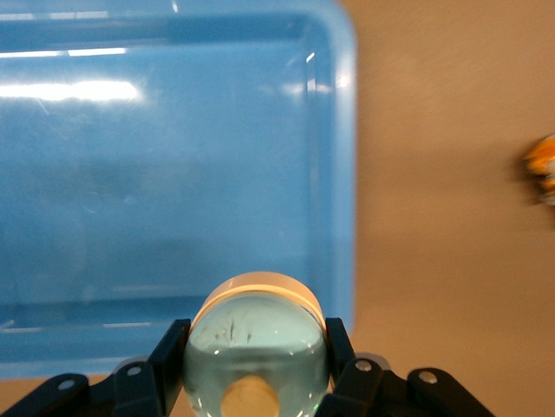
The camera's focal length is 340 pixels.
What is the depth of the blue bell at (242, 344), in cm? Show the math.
Physical size ~ 5.3 cm
Edge pixels: (186, 344), (325, 344)
Size in pixels = 325 - 186 = 139 px
Distance from the camera = focal length * physical size / size in pixels = 340 * 5.3 / 139 = 13.0 cm
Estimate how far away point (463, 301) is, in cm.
29.1
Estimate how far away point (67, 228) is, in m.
0.26
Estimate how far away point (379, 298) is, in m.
0.29
